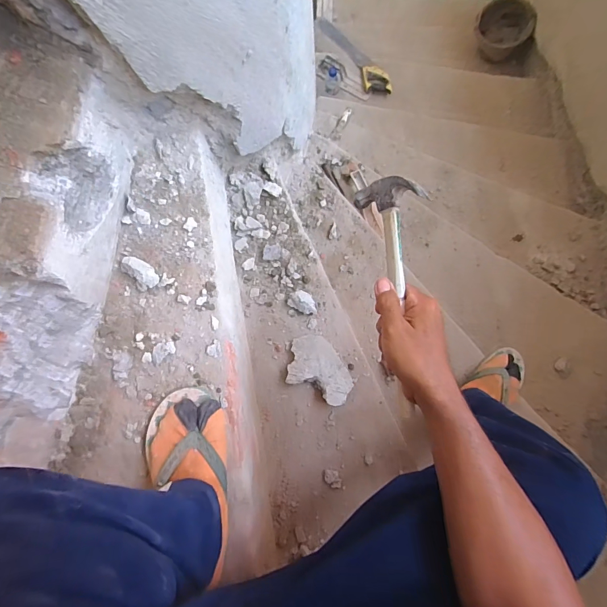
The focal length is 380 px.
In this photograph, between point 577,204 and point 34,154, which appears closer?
point 34,154

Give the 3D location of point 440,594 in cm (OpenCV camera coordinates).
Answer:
(13.6, 28.8, 37.4)

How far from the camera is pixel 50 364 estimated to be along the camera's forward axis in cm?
52.2

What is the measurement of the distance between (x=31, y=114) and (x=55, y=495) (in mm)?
403

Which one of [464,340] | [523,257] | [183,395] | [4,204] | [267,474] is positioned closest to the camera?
[4,204]

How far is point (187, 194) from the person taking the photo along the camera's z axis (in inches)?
22.43

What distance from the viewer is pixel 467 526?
0.349m

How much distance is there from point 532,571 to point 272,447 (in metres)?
0.465

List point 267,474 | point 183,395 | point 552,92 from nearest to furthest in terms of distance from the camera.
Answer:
point 183,395
point 267,474
point 552,92

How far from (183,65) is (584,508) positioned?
65.2 centimetres

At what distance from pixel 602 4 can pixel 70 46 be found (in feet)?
5.393

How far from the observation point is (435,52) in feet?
5.923

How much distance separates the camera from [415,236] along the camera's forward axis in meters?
1.093

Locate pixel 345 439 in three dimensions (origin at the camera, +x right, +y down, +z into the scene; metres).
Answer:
(0.080, 0.257, 0.712)

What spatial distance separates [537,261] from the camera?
1.225 meters

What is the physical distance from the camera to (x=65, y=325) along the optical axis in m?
0.515

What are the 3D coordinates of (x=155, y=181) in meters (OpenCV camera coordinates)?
(-0.224, -0.185, 0.570)

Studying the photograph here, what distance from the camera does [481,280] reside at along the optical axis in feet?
3.559

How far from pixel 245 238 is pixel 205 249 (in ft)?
0.624

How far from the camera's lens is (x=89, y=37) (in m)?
0.399

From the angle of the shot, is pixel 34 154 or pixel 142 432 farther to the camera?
pixel 142 432

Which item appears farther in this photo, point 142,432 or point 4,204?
point 142,432

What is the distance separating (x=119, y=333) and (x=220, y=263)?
0.182 m
